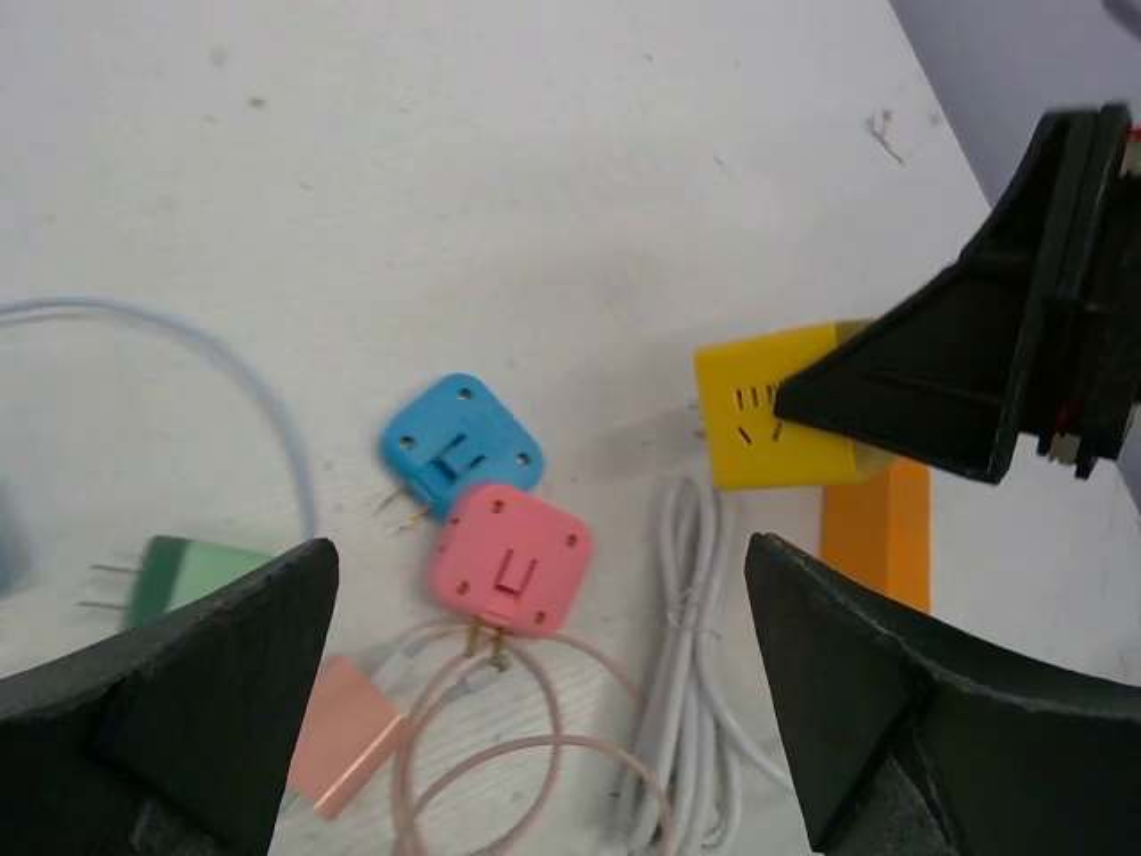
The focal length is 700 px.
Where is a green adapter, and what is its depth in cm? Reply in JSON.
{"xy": [179, 580], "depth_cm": 24.1}
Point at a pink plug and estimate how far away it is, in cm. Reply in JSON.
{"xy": [514, 557], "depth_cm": 29.1}
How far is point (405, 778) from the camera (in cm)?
27.6
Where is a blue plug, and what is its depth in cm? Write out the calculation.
Pixel: (460, 444)
Edges: (411, 497), (509, 411)
Span in the image = √((509 - 411)² + (497 - 411)²) = 130 px
Physical span ≈ 5.9 cm
Depth = focal length · physical span / span in the image = 700 · 5.9 / 130 = 31.8 cm
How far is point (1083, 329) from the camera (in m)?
0.190
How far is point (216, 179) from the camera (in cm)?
31.2
